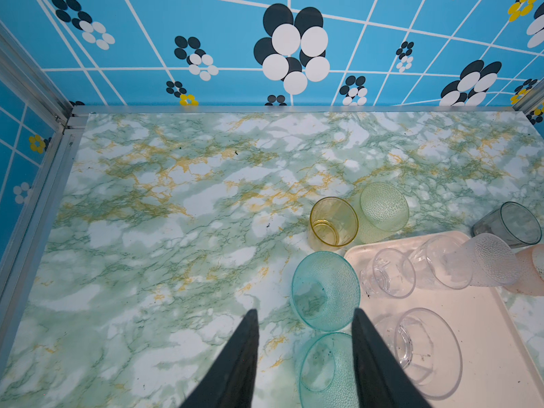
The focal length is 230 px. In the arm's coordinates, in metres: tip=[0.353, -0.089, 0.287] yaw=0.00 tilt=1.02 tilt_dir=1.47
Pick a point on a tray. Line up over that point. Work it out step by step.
Tray: pixel (502, 378)
Where the gripper would land: (270, 333)
Offset right in the image ≈ 0.348 m
Offset up in the image ≈ -0.060 m
Image right, in the arm's axes = (cos(yaw), sin(yaw)) = (cos(0.00), sin(0.00)) = (1.000, 0.000)
Image up, in the arm's axes = (-sin(yaw), cos(yaw)) = (0.000, 1.000)
Move = offset right · image right + offset up · image up = 0.348 · (1.000, 0.000) + (-0.060) · (0.000, 1.000) = (0.348, -0.060) m
New position = tip + move = (0.353, -0.089) + (0.348, -0.060) = (0.701, -0.149) m
Distance to move = √(0.348² + (-0.060)²) = 0.353 m
Lined up before the move (within 0.02 m)? 0.353 ≥ 0.02, so no
